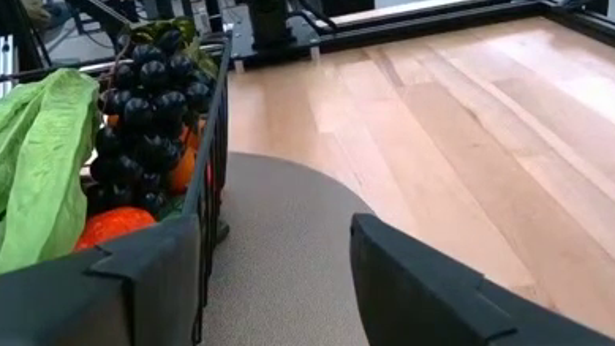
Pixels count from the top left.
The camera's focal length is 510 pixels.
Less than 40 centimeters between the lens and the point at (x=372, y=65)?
No
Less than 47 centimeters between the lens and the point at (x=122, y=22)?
No
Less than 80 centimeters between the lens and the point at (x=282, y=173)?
Yes
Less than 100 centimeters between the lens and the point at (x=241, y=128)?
Yes
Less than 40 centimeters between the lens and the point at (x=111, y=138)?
Yes
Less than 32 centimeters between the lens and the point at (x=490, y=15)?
No
